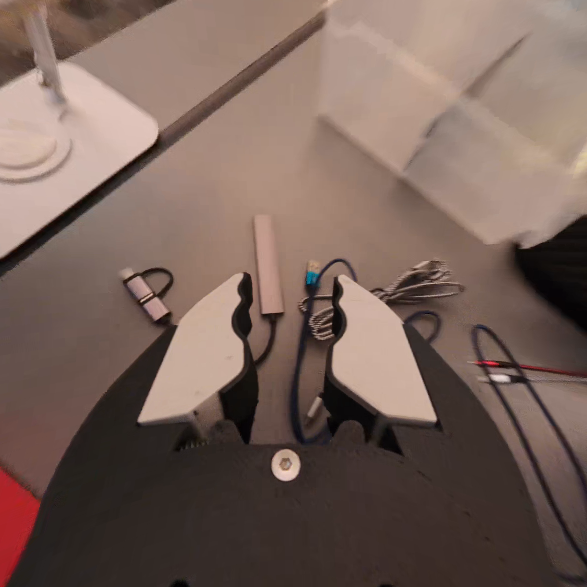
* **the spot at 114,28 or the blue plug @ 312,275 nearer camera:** the blue plug @ 312,275
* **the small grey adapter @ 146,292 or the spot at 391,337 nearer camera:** the spot at 391,337
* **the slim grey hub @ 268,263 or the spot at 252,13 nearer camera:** the slim grey hub @ 268,263
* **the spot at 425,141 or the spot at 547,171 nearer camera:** the spot at 547,171
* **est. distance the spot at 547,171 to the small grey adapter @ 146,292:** 35.0 centimetres
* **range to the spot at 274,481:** 4.8 centimetres
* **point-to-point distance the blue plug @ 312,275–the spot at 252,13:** 41.9 centimetres
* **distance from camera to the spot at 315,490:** 4.6 centimetres
